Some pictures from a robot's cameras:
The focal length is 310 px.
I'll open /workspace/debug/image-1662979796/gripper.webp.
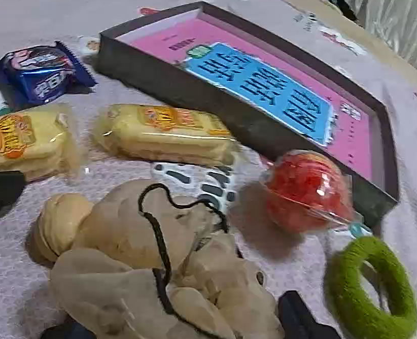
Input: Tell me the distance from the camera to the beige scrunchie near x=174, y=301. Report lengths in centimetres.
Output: 8.3
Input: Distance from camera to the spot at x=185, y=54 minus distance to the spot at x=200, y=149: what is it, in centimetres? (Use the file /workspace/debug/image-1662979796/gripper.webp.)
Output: 12.9
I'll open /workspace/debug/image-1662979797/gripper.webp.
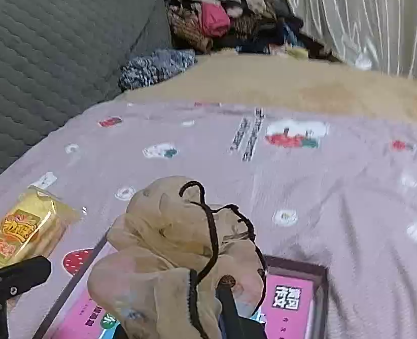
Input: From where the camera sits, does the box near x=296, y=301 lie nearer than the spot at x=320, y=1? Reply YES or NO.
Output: YES.
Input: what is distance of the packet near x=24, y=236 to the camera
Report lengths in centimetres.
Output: 17.1
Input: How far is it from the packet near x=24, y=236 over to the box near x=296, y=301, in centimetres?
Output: 29.9
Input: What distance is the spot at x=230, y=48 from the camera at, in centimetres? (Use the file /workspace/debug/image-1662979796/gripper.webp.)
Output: 38.8
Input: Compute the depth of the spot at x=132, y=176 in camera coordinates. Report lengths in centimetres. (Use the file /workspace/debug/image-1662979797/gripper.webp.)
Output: 57.4
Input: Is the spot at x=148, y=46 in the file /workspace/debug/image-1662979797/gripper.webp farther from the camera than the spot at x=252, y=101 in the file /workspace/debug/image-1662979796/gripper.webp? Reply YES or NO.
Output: YES.
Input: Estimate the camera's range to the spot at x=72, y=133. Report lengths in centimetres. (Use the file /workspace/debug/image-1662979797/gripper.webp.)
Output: 77.2
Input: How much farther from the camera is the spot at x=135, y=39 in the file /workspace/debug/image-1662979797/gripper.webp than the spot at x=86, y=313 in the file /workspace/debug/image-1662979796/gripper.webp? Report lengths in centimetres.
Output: 122.1
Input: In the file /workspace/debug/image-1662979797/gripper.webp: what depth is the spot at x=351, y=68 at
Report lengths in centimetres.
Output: 127.4
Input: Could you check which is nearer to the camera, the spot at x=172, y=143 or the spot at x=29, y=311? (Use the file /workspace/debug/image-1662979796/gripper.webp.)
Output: spot at x=29, y=311
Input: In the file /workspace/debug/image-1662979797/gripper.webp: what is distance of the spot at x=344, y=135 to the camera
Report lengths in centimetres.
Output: 67.3
